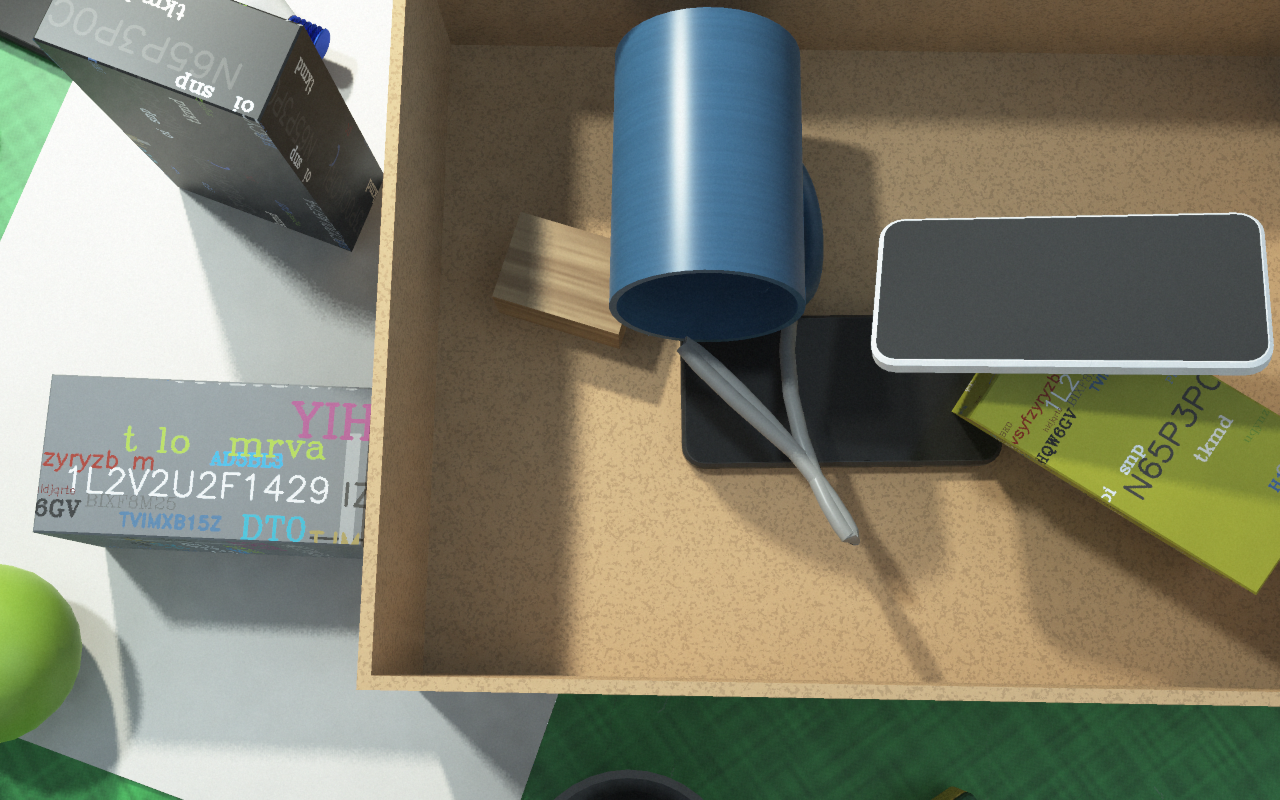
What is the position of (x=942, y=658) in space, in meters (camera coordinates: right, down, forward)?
(0.131, 0.112, 0.612)

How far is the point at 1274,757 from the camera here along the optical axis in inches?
23.98

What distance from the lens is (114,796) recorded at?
60.9 cm

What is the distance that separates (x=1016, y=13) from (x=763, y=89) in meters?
0.14

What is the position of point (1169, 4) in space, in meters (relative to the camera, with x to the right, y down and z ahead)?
(0.229, -0.171, 0.612)

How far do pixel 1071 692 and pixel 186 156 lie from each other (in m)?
0.41

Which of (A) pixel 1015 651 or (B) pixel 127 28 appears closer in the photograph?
(B) pixel 127 28

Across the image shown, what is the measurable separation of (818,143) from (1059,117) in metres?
0.11

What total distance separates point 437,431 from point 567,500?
6.6cm

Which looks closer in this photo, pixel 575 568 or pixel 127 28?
pixel 127 28

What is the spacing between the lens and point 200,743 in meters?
0.61

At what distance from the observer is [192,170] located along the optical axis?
0.61m

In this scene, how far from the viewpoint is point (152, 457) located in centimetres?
55.7

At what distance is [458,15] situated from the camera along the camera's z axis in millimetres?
635

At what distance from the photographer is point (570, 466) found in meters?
0.63

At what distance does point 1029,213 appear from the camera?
64.9cm

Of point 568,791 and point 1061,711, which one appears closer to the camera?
point 568,791
